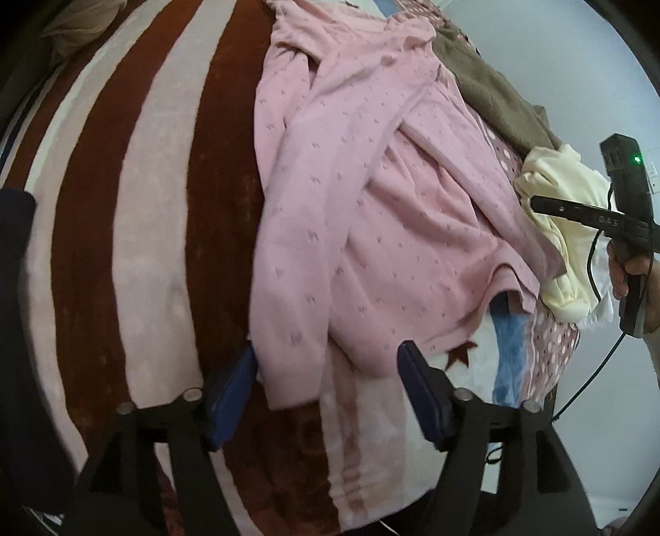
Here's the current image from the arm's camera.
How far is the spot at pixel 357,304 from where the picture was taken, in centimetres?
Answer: 16
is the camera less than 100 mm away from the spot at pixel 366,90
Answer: no
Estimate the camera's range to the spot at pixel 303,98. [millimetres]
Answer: 172
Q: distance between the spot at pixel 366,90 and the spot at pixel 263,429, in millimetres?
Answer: 309
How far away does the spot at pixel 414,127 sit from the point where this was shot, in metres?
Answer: 0.21
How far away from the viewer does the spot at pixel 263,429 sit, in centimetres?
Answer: 15
